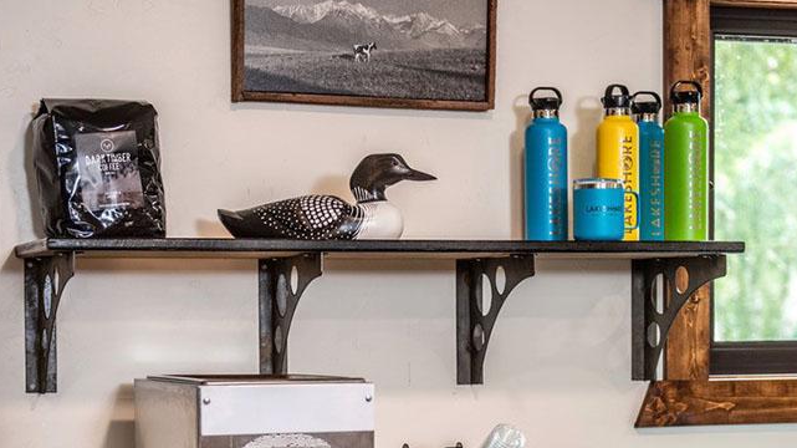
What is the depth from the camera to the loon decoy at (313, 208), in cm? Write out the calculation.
Edge pixels: (217, 214), (435, 177)
Physical size across the view ≈ 37.5 cm
Size in the image = √((435 - 217)² + (214 - 177)²) = 221 px
Focal length ≈ 1500 px
Distance = focal length × physical size / size in the image = 1500 × 37.5 / 221 = 254.5 cm
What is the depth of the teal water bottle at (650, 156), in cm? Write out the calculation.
Edge pixels: (646, 90), (654, 241)
Physical size across the view ≈ 28.5 cm
Size in the image = √((654 - 646)² + (241 - 90)²) = 151 px
Distance = focal length × physical size / size in the image = 1500 × 28.5 / 151 = 283.1 cm
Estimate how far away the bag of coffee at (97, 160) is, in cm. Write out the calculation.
Edge pixels: (97, 99), (97, 238)
Physical size across the view ≈ 23.4 cm
Size in the image = 238 - 99 = 139 px
Distance = focal length × physical size / size in the image = 1500 × 23.4 / 139 = 252.5 cm
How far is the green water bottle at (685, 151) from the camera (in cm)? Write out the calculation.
Edge pixels: (686, 80), (685, 241)
Physical size across the view ≈ 30.7 cm
Size in the image = √((686 - 685)² + (241 - 80)²) = 161 px
Distance = focal length × physical size / size in the image = 1500 × 30.7 / 161 = 286.0 cm
